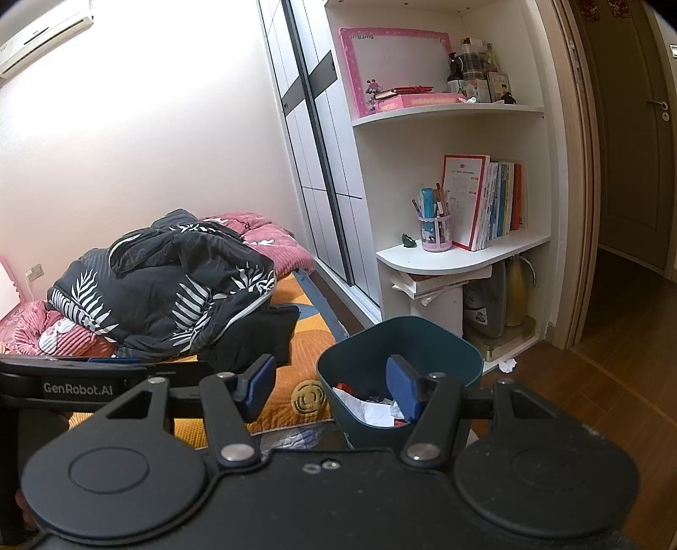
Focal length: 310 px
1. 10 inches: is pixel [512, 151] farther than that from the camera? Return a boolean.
true
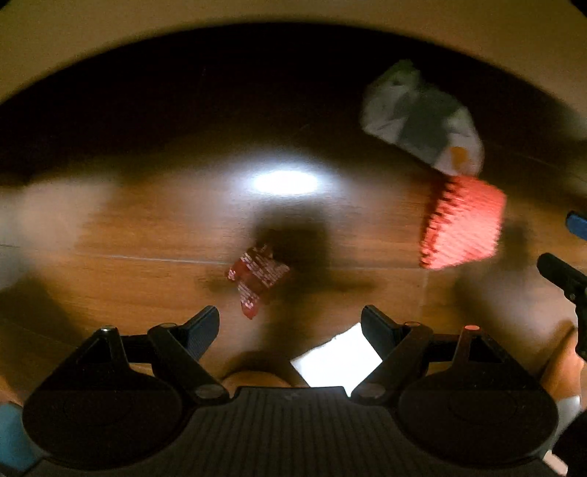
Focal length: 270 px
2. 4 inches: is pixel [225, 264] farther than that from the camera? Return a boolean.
true
